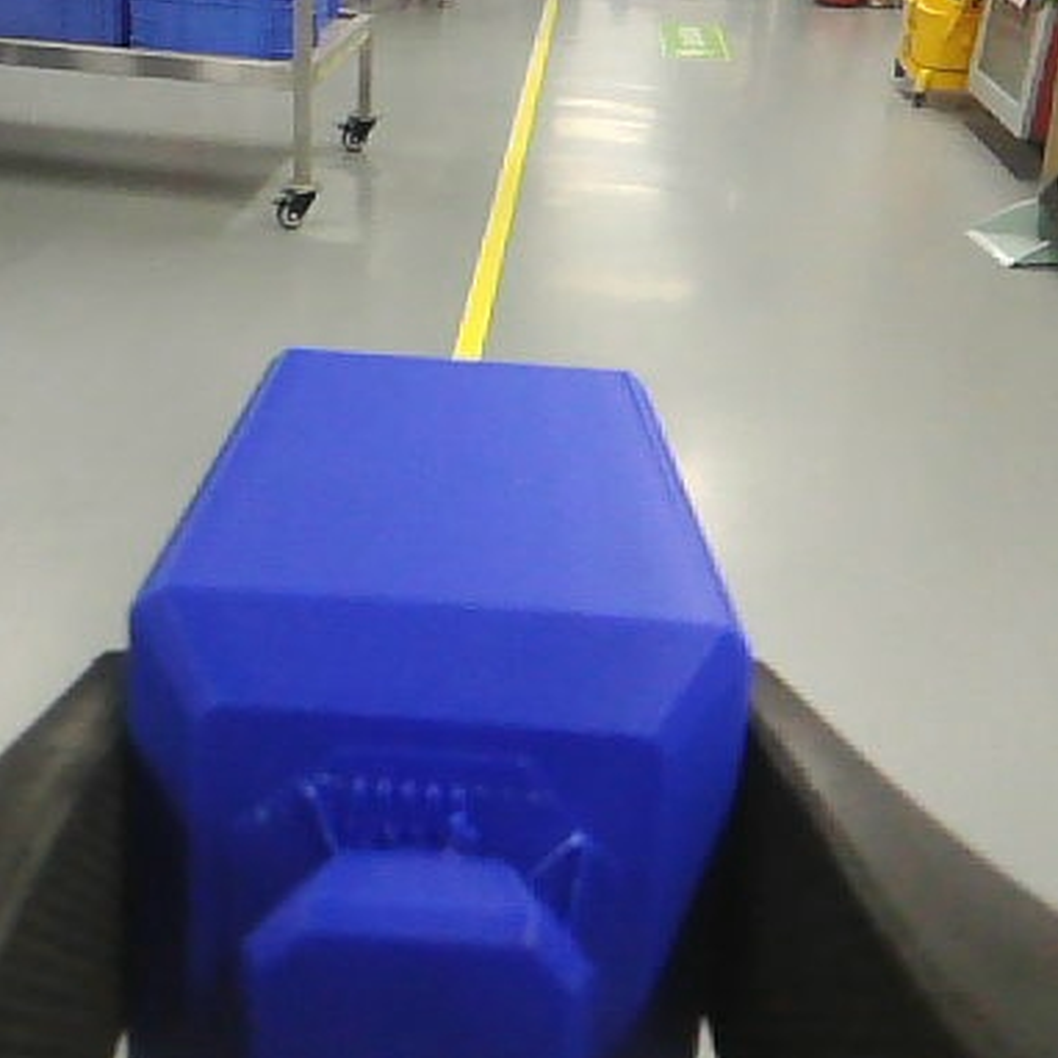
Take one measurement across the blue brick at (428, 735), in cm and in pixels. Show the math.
Real span ≈ 4.5 cm
Edges: (128, 735), (746, 735)
Span in pixels = 746 − 128 = 618 px
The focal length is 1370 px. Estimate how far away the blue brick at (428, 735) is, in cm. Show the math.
Depth = focal length × real span / span in pixels = 1370 × 4.5 / 618 = 10.0 cm
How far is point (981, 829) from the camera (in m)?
1.585
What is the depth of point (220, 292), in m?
2.927
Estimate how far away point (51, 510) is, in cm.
210.9
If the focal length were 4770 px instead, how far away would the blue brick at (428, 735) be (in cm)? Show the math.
Depth = focal length × real span / span in pixels = 4770 × 4.5 / 618 = 34.7 cm
